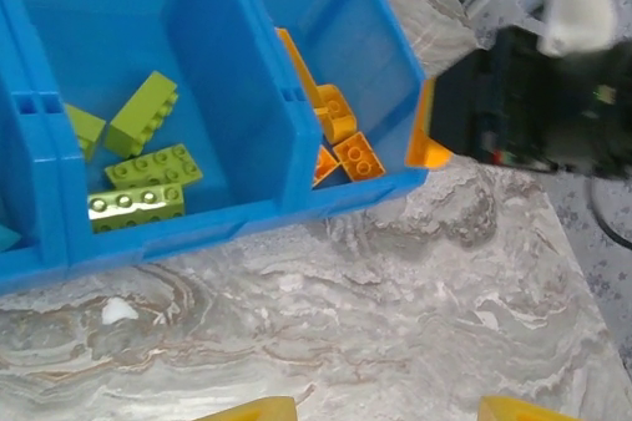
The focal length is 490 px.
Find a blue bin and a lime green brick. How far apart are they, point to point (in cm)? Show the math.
Blue bin: at (84, 15), depth ≈ 39.1 cm
Lime green brick: at (151, 105), depth ≈ 36.0 cm
Gap across the image ≈ 10.8 cm
Depth gap = 39.1 - 36.0 = 3.1 cm
Distance = √(gap across the image² + depth gap²) = √(10.8² + 3.1²) = 11.2 cm
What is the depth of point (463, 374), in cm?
48.2
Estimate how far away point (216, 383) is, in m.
0.34
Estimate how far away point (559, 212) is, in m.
0.79
